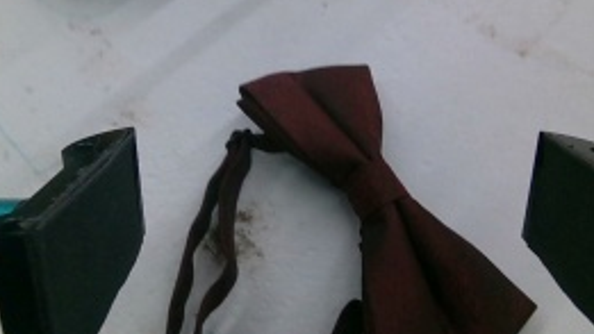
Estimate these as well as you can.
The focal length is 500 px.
* **the knot at pixel [374, 187] est. width (mm):** 17
